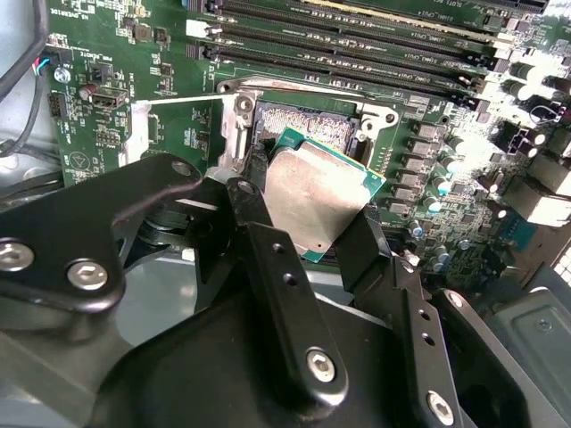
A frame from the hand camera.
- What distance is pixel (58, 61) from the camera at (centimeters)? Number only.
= 17.5
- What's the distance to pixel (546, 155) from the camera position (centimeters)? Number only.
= 20.7
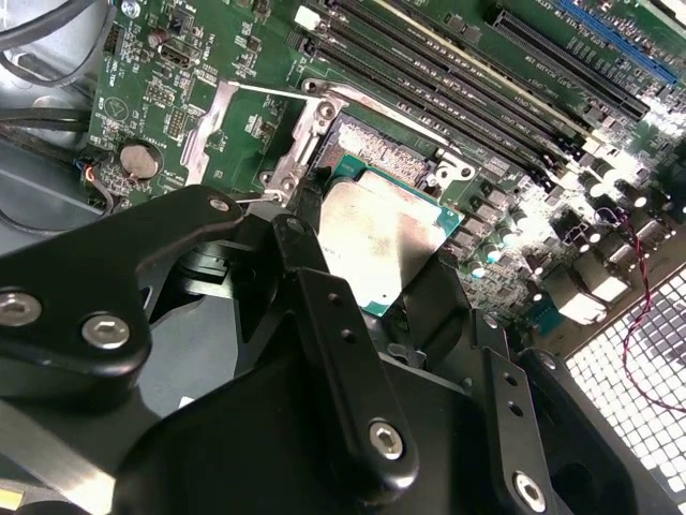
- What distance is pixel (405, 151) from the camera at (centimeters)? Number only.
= 22.4
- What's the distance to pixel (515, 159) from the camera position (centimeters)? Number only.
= 22.1
